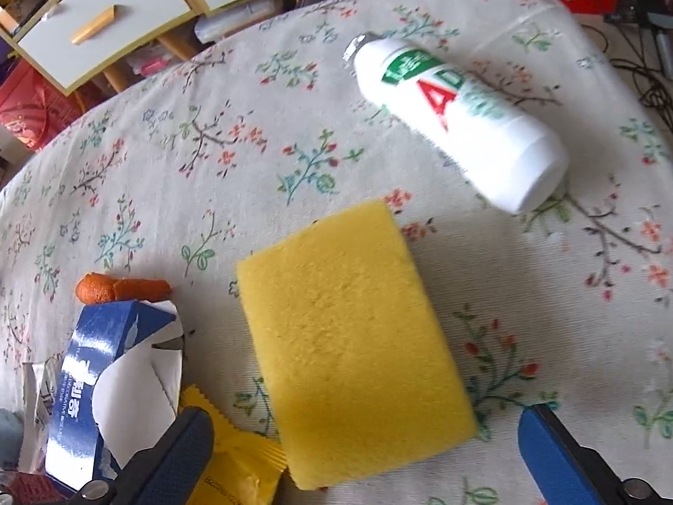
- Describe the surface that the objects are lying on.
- A pale cloth with a floral pattern
- Give me the width of the yellow sponge near (x=350, y=341), please. Reply in plain English.
- 6.0 centimetres
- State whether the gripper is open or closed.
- Open
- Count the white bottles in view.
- One
